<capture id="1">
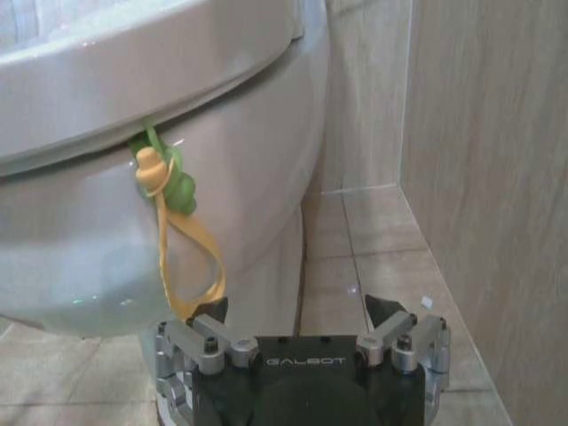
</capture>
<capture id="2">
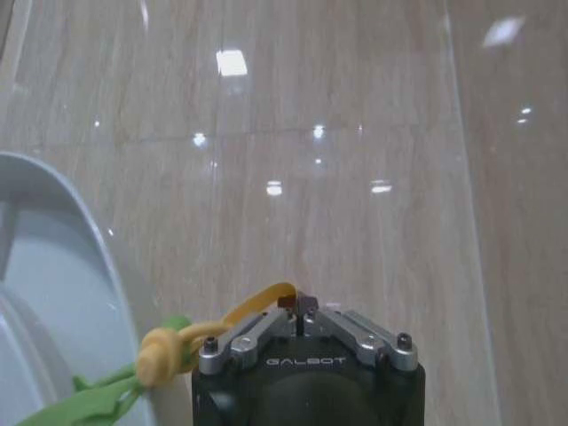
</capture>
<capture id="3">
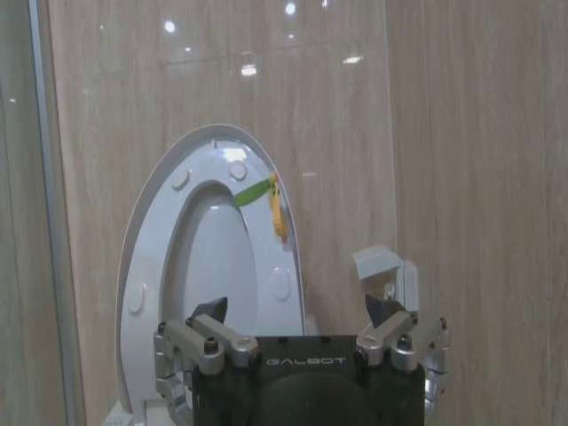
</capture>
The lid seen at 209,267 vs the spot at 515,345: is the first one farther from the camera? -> Yes.
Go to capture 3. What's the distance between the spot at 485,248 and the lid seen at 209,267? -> The actual distance between the spot at 485,248 and the lid seen at 209,267 is close to 0.522 m.
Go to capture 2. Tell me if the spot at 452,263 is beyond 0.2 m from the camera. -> Yes.
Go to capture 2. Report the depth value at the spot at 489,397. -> The spot at 489,397 appears at a camera distance of 0.540 m.
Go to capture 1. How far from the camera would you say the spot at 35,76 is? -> The image puts the spot at 35,76 at a depth of 0.150 m.
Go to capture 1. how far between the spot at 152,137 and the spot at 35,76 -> From the spot at 152,137 to the spot at 35,76 it is 0.059 m.
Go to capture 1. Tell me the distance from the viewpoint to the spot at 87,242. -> Looking through the camera, the spot at 87,242 is about 0.186 m away.
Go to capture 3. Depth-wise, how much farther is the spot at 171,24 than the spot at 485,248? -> The distance from the camera to the spot at 171,24 exceeds that to the spot at 485,248 by 0.460 m.
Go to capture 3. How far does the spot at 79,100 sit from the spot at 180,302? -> Measured point to point, the spot at 180,302 and the spot at 79,100 are 0.699 m apart.
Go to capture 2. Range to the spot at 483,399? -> Along the camera's viewing axis, the spot at 483,399 is 0.541 m out.
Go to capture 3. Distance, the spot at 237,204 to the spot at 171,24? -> In the real scene, the spot at 237,204 and the spot at 171,24 are separated by 0.593 m, point to point.
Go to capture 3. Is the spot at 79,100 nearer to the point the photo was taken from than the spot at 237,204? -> No.
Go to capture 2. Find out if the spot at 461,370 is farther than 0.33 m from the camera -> Yes.
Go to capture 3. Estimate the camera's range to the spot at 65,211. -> The image puts the spot at 65,211 at a depth of 0.943 m.
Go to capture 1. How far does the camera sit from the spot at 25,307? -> The estimated depth of the spot at 25,307 from the camera is 0.196 m.
